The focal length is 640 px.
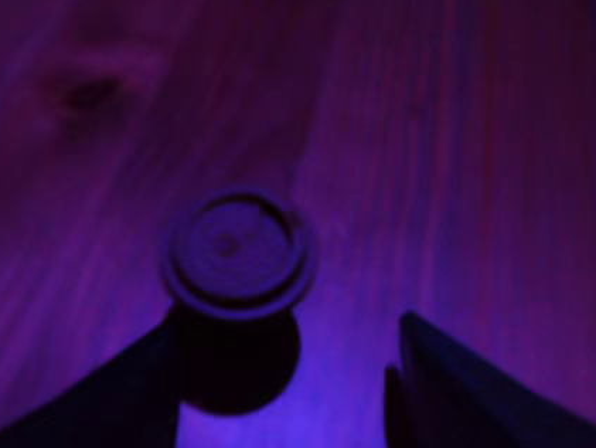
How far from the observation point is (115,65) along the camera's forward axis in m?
0.189

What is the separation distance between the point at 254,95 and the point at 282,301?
0.086 meters

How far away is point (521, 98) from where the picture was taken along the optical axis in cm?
19.6

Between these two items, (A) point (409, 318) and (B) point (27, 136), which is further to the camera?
(B) point (27, 136)

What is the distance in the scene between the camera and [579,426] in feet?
0.282

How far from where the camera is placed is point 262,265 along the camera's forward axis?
121 mm

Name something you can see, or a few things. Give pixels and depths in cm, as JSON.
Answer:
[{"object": "pod", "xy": [235, 251], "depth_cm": 12.2}]

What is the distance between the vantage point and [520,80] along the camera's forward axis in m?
0.201

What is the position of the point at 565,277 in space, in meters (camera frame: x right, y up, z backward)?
(0.066, -0.013, -0.163)

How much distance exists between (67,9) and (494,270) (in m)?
0.153

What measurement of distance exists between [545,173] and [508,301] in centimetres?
4.4

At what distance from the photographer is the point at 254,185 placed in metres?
0.169

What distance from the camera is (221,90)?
0.616 feet

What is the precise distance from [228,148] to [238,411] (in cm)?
7.3

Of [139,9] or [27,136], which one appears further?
[139,9]

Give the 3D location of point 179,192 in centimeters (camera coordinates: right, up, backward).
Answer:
(-3.1, 0.8, -16.6)

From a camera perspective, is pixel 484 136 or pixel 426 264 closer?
pixel 426 264

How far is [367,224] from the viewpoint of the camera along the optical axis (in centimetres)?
16.6
